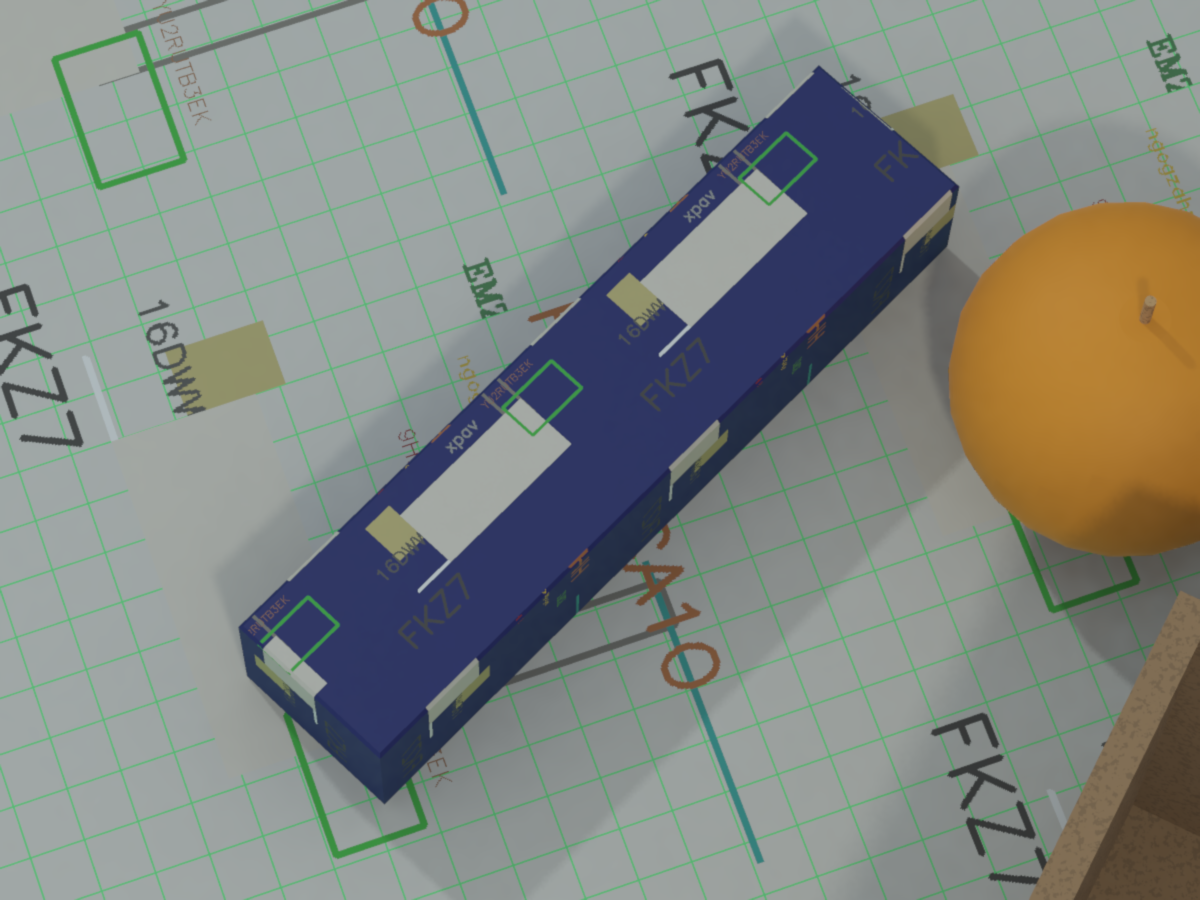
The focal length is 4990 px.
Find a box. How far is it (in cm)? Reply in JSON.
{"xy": [598, 434], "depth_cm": 109.1}
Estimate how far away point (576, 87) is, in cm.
116.0
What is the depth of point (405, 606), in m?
1.08
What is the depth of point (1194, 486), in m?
1.07
